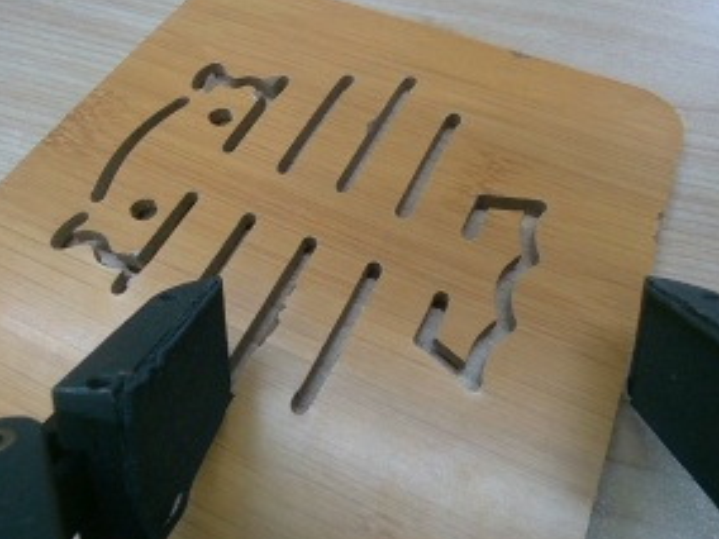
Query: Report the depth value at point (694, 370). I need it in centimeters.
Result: Around 7.3 cm.
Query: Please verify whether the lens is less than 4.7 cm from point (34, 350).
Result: No
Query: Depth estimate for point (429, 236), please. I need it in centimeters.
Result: Roughly 12.3 cm from the viewpoint.
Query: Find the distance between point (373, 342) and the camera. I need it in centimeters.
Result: Looks like 11.1 cm.
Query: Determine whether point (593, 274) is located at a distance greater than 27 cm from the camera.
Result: No
